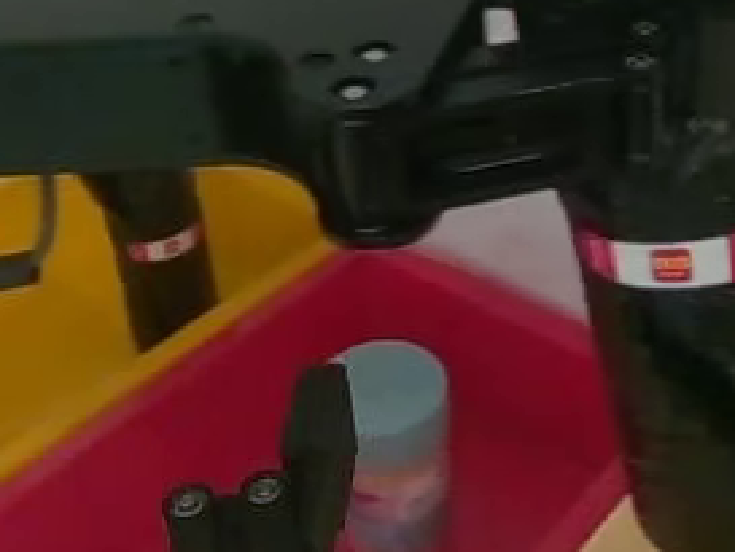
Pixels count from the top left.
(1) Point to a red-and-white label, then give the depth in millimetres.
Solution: (677, 259), 171 millimetres
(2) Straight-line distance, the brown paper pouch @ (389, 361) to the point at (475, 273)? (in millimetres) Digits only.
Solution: no brown paper pouch visible
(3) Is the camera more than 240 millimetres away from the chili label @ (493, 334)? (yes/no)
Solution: no chili label visible
